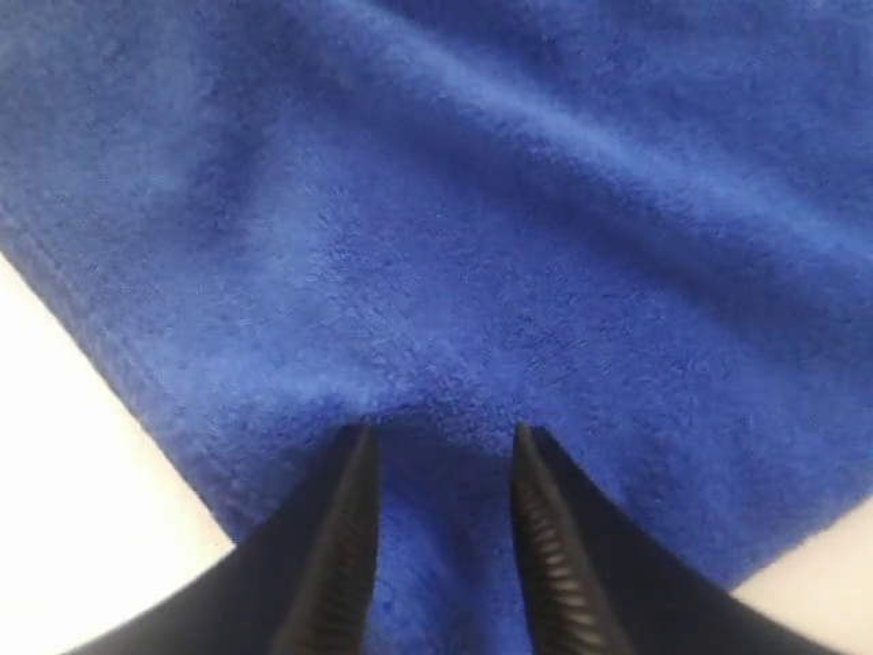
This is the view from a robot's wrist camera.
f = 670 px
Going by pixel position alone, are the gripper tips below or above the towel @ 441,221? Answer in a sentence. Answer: The gripper tips appear below the towel @ 441,221 in the 2D image.
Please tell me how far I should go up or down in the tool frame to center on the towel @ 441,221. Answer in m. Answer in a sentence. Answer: The TCP, moving up or down in gripper coordinates to center on the towel @ 441,221, needs to go 0.040 m up.
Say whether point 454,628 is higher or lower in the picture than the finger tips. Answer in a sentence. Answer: Point 454,628 is lower in the picture.
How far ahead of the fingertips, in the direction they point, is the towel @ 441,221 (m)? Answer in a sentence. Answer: Depth-wise, along the approach, the towel @ 441,221 lies in front of the fingers by 0.028 m.
